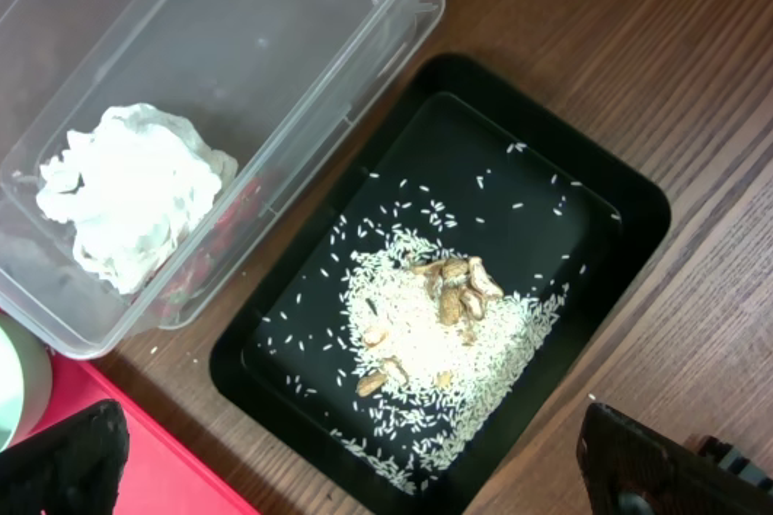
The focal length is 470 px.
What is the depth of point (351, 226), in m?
0.337
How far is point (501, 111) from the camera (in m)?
0.321
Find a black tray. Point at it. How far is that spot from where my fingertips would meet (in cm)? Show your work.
Where the fingertips would meet: pixel (351, 425), depth: about 9.5 cm
Black tray: pixel (462, 115), depth: about 33.7 cm
Forward = object depth - fingertip depth = 33.7 - 9.5 = 24.2 cm
Right of the fingertips: about 7.9 cm
Down from the fingertips: about -13.2 cm
Distance = sqrt(forward^2 + right^2 + down^2) = sqrt(24.2^2 + 7.9^2 + (-13.2)^2) = 28.7 cm
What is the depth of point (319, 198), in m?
0.343
